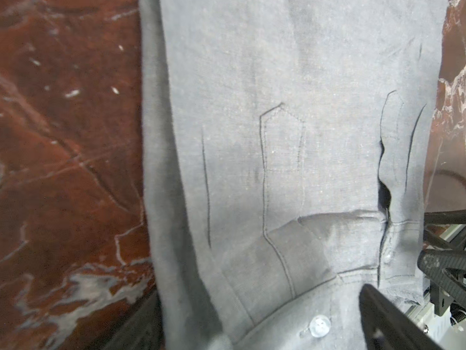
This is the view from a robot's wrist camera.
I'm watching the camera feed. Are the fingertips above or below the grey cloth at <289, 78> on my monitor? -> below
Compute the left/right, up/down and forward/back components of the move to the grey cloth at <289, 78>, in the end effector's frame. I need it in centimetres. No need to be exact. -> right 2 cm, up 8 cm, forward 6 cm
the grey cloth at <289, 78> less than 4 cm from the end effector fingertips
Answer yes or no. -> no
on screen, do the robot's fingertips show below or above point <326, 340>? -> above
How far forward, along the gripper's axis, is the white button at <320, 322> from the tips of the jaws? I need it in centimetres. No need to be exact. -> about 1 cm
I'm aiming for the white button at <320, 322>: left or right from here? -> right
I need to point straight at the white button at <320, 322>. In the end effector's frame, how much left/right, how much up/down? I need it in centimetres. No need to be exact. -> right 3 cm, down 3 cm
